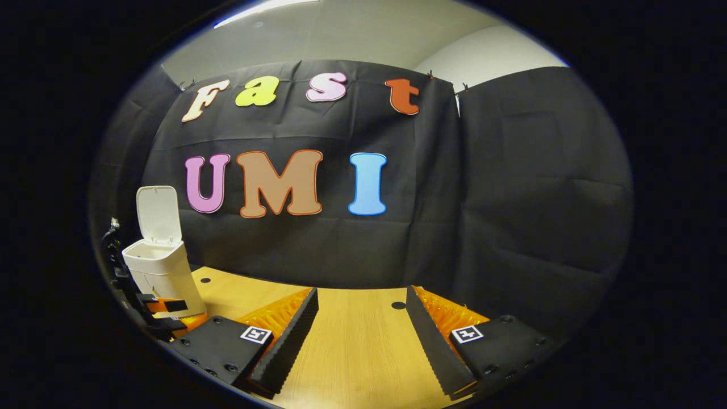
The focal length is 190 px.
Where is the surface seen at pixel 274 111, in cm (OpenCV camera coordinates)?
(-36.8, -56.4, 64.3)

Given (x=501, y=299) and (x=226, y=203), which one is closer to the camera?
(x=501, y=299)

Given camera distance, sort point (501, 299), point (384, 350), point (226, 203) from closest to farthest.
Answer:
1. point (384, 350)
2. point (501, 299)
3. point (226, 203)

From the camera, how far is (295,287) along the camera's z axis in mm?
731

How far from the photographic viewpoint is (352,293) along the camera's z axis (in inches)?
27.95

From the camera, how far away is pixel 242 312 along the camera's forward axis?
47.2cm

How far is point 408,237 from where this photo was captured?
0.764m

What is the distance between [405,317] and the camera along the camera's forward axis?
1.773 feet

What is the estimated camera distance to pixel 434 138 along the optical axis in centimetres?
69.1

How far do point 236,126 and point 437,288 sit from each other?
1311 mm

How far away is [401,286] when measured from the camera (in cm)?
80.9

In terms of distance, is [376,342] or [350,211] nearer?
[376,342]

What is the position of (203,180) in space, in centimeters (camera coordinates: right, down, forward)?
(-72.5, -22.4, 63.6)

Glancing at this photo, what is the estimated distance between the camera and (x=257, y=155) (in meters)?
0.664

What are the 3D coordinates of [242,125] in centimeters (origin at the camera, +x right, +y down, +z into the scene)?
(-52.0, -50.3, 62.7)

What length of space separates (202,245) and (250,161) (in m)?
0.529

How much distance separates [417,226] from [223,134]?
1015 mm

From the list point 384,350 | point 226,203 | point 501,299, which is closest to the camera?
point 384,350

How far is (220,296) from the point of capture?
1.719ft

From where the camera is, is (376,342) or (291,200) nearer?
(376,342)

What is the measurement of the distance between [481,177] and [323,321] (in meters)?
0.865

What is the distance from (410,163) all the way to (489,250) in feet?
1.729

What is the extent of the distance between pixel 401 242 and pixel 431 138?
0.525 meters
